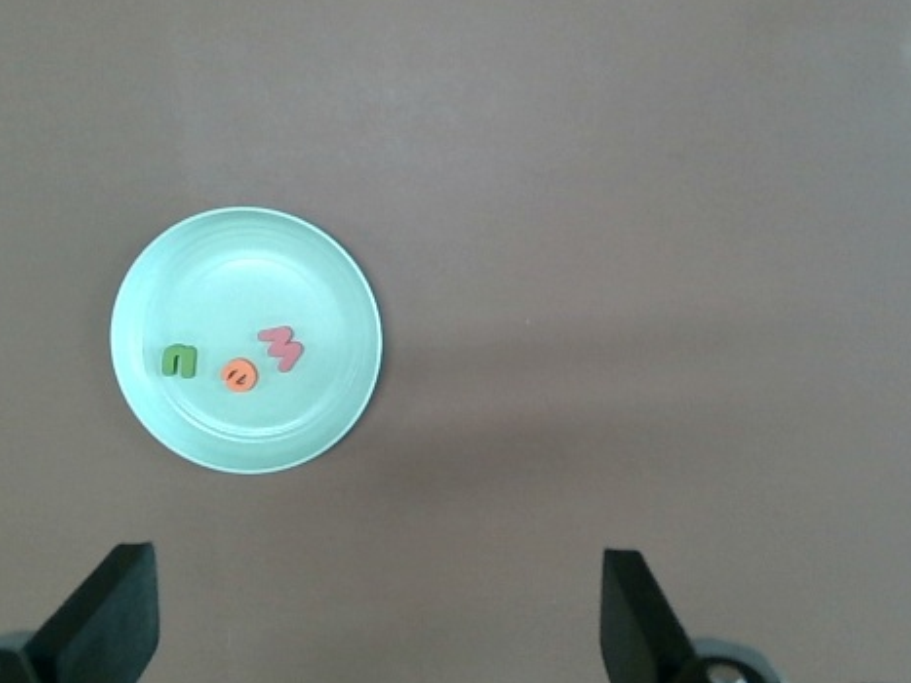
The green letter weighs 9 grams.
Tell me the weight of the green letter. 9 grams
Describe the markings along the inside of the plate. Faint concentric rings
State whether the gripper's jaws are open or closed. The gripper's jaws are open.
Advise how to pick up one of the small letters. Pinch it gently by its edges
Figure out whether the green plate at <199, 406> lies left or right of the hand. Left.
